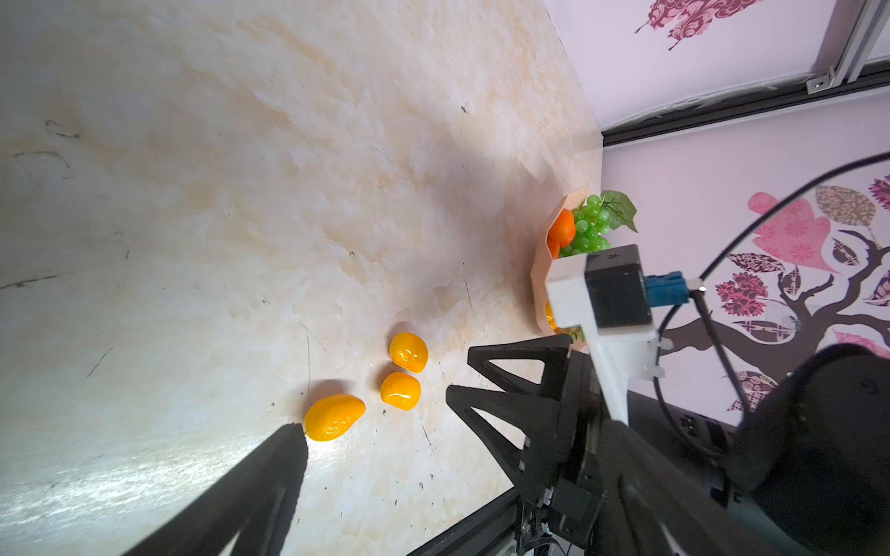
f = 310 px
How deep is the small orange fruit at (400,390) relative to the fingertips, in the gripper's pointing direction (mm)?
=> The axial distance from the jaws to the small orange fruit at (400,390) is 114 millimeters.
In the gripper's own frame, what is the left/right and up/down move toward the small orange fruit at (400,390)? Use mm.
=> The alignment correction needed for the small orange fruit at (400,390) in gripper coordinates is 37 millimeters left and 102 millimeters down.
